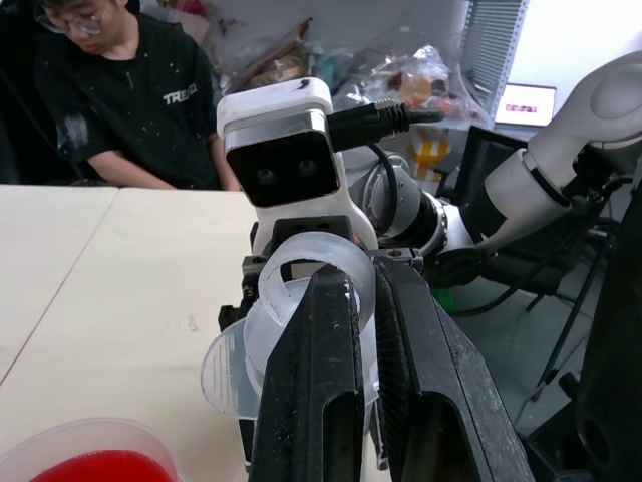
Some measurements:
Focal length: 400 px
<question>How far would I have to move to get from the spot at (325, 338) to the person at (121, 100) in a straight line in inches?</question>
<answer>Close to 39.6 inches.</answer>
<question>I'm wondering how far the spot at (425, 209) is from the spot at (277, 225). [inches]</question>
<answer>It's about 6.7 inches.</answer>
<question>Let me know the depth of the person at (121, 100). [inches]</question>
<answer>Its depth is about 35.3 inches.</answer>
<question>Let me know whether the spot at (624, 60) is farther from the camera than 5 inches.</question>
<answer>yep</answer>
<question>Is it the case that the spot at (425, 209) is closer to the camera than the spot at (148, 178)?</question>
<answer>yep</answer>
